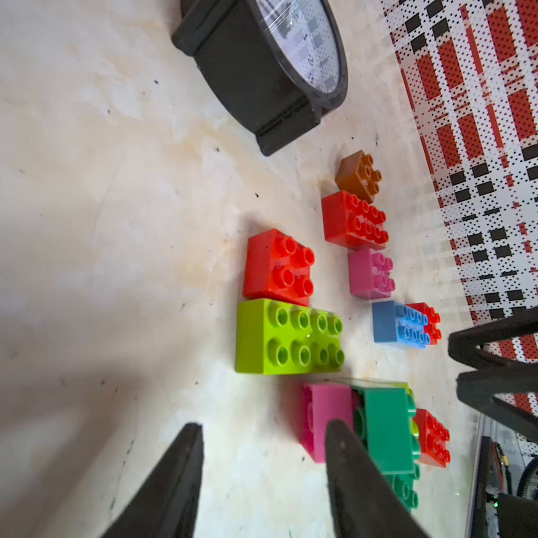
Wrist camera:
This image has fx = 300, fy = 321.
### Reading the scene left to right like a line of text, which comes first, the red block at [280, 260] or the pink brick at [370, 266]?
The red block.

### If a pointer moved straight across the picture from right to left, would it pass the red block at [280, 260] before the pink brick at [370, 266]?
No.

